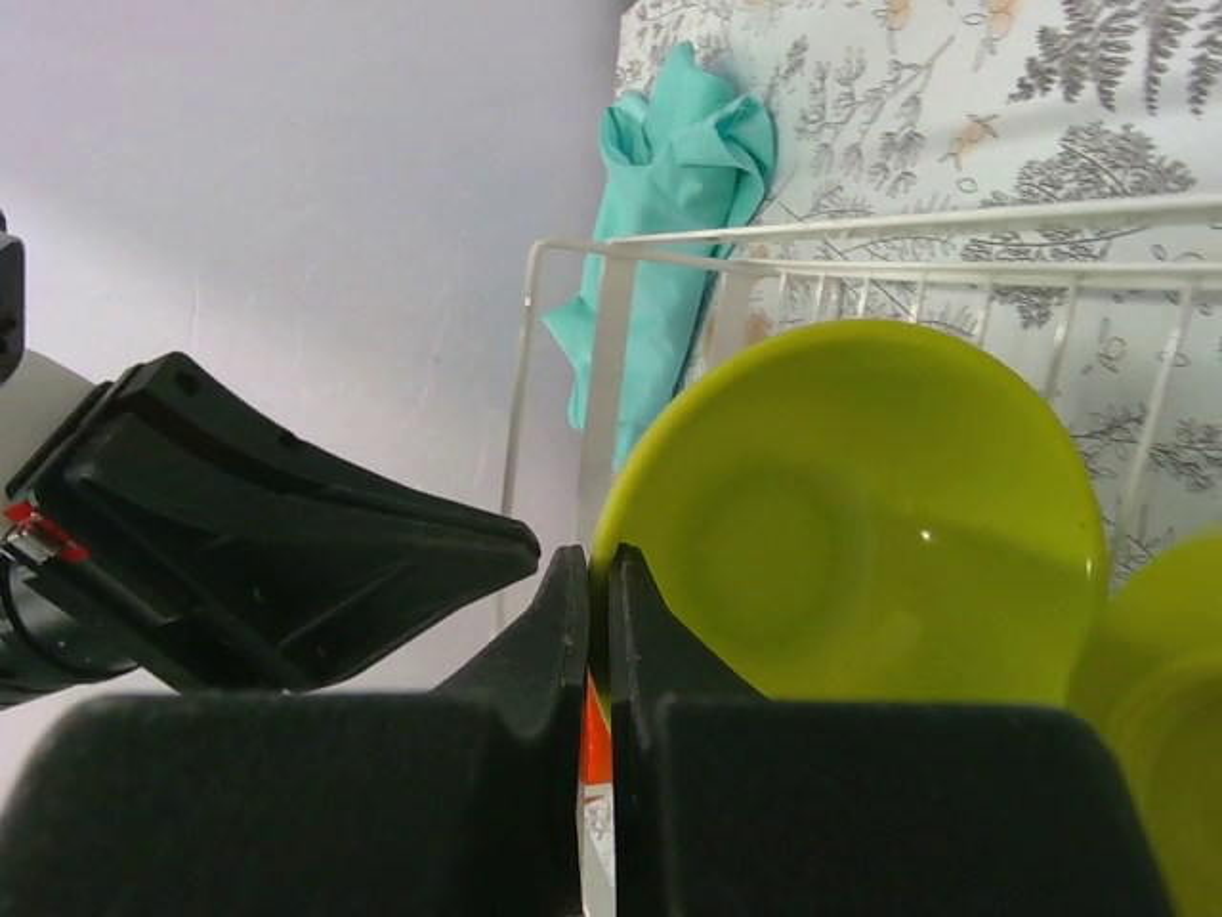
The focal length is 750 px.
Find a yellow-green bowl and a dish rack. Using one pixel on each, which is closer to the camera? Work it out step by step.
Yellow-green bowl: at (863, 511), depth ≈ 18.0 cm
Dish rack: at (850, 281), depth ≈ 32.4 cm
Compare the depths: 18.0 < 32.4
Answer: yellow-green bowl
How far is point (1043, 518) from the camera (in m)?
0.158
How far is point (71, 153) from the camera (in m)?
0.555
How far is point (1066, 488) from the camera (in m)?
0.152
